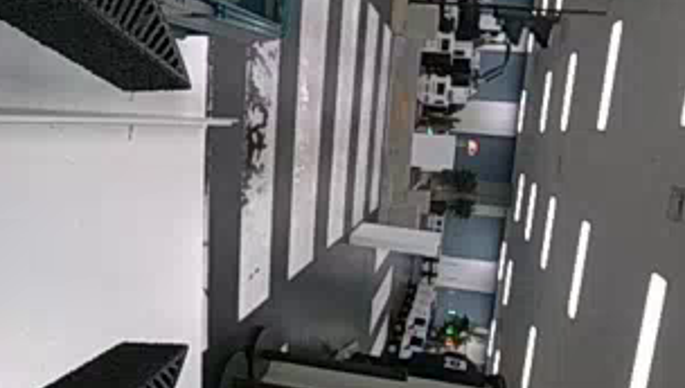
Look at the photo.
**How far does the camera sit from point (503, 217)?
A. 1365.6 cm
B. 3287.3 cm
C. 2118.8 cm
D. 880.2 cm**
A. 1365.6 cm

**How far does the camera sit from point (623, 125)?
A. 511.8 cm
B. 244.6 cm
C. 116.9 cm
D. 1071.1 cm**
A. 511.8 cm

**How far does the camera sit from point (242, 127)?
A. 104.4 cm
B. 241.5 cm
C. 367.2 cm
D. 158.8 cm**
B. 241.5 cm

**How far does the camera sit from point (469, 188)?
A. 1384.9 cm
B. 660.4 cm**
A. 1384.9 cm

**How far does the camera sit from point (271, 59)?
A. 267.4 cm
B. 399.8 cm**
A. 267.4 cm

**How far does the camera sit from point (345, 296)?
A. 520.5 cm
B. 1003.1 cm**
A. 520.5 cm

